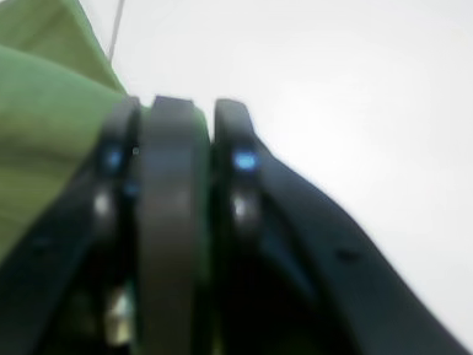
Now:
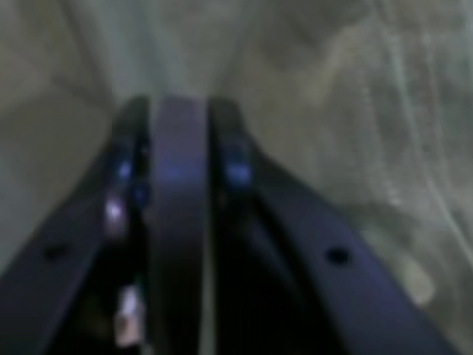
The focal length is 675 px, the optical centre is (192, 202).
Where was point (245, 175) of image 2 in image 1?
on the gripper
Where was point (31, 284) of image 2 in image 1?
on the gripper
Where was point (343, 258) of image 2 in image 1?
on the gripper
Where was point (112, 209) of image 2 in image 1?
on the gripper
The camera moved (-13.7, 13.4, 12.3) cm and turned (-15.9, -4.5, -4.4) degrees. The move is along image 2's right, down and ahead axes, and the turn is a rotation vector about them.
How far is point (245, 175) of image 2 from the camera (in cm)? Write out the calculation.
Same point in image 1: it moves with the camera, so can't triangulate
Depth ≈ 9.3 cm
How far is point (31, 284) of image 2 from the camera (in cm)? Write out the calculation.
Same point in image 1: it moves with the camera, so can't triangulate
Depth ≈ 7.8 cm
